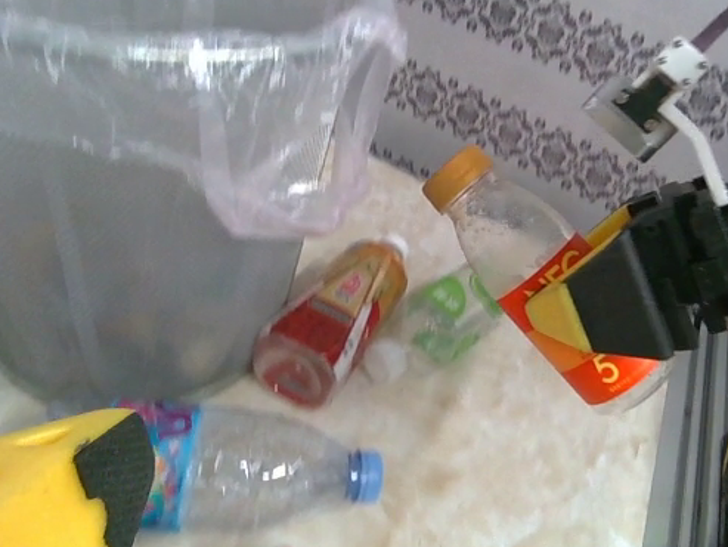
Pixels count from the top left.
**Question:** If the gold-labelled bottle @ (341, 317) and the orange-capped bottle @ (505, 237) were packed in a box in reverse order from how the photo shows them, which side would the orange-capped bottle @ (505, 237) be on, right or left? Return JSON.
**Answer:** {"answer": "left"}

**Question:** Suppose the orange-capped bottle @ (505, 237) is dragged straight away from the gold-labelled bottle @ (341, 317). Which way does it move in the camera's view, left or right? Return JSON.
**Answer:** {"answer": "right"}

